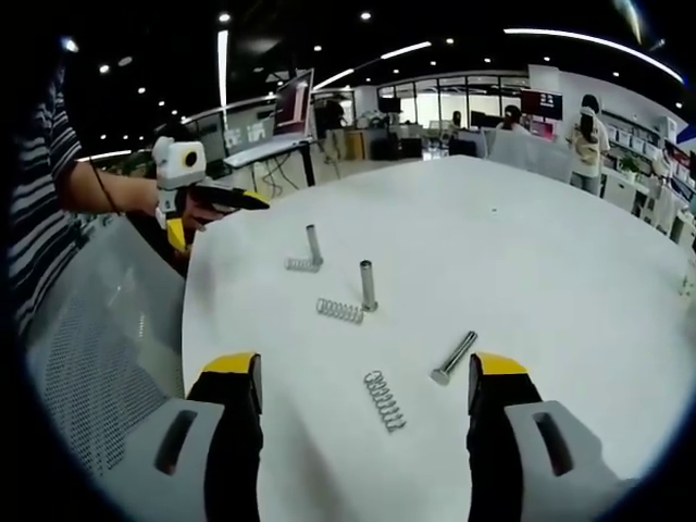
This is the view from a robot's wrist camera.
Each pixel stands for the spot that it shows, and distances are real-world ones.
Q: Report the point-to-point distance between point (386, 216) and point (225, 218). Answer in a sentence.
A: The vector from point (386, 216) to point (225, 218) has a length of 45.9 cm.
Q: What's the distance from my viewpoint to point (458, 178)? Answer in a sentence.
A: Relative to the camera, point (458, 178) sits at a depth of 65.8 cm.
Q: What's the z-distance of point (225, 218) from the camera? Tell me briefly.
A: The distance between the lens and point (225, 218) is 58.2 cm.
